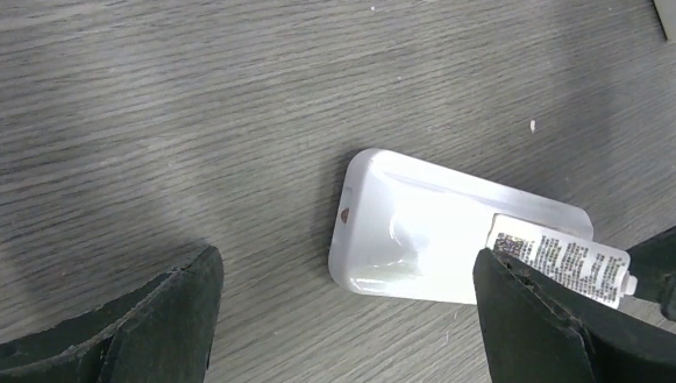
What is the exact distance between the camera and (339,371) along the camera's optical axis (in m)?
0.181

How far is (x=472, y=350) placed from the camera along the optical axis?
0.216 m

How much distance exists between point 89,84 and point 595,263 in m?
0.179

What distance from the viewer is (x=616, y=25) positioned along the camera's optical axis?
250mm

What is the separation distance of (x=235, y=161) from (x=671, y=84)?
0.873 feet

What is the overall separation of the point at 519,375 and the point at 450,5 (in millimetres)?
141

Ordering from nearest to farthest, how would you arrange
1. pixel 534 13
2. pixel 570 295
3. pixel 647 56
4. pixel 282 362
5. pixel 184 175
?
pixel 570 295, pixel 184 175, pixel 282 362, pixel 534 13, pixel 647 56

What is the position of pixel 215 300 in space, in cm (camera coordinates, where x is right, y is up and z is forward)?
(-3.4, -3.1, 14.2)

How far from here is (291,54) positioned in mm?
162

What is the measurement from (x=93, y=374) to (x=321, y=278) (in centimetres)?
10.4

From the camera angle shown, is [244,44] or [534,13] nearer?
[244,44]

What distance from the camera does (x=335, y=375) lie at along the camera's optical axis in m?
0.181

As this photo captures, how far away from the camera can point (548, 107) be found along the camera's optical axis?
228 millimetres

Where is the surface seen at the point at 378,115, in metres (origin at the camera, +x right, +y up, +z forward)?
(0.015, 0.027, 0.180)

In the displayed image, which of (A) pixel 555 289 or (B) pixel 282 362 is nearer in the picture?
(A) pixel 555 289

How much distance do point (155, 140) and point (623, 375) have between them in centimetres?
12.5

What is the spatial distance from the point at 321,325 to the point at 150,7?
0.113 m

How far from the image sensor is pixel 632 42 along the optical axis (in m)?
0.258

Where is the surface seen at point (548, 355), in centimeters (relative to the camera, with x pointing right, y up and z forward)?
(4.1, -3.2, 9.4)

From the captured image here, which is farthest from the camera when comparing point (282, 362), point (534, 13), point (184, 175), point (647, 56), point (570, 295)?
point (647, 56)

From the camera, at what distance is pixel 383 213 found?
0.536 ft

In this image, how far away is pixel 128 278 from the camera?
143mm

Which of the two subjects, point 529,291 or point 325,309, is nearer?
point 529,291
